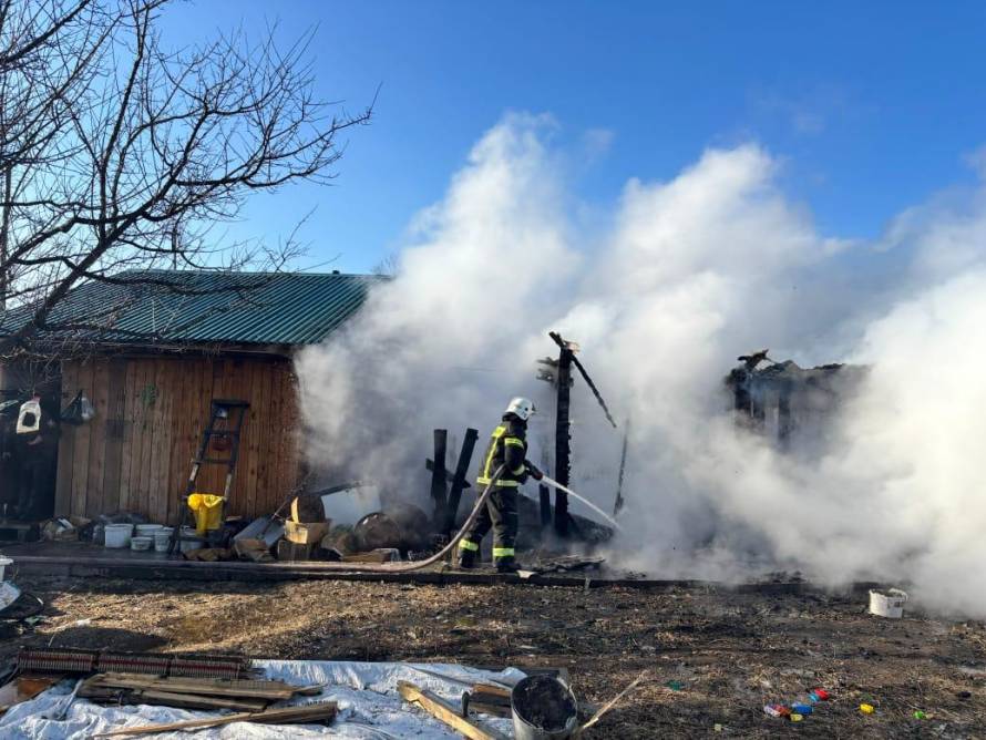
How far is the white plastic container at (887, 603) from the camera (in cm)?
680.9
